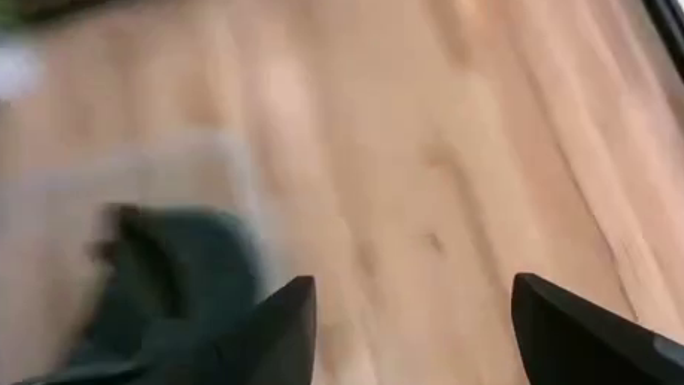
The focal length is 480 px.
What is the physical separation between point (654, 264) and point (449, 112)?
0.766 ft

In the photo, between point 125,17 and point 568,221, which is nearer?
point 568,221

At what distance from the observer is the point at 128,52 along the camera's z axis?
562 mm

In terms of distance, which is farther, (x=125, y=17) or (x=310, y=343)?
(x=125, y=17)

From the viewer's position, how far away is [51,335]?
475 millimetres

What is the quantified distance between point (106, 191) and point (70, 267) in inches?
3.25

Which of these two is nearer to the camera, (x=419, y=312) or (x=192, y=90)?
(x=419, y=312)

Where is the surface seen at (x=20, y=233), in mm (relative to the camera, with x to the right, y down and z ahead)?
(-327, 43, 513)

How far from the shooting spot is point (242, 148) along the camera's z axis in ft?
1.651

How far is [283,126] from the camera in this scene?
503 millimetres

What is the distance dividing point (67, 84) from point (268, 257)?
0.311 m

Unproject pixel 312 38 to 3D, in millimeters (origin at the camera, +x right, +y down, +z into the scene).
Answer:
(-30, -164, 529)

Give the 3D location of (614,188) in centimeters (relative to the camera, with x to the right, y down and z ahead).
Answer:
(25.2, -0.4, 42.7)

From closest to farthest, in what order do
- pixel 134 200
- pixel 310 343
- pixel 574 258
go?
pixel 310 343 < pixel 574 258 < pixel 134 200

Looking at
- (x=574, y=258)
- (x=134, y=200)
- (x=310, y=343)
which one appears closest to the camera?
(x=310, y=343)

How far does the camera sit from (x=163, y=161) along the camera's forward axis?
513 millimetres

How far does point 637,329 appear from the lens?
71 mm

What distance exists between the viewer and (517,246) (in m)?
0.427

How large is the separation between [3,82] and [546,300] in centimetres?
60.8

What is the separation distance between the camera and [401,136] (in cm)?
47.8

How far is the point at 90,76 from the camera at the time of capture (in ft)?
1.837

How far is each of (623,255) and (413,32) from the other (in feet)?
0.989

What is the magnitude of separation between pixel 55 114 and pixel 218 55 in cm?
18.8
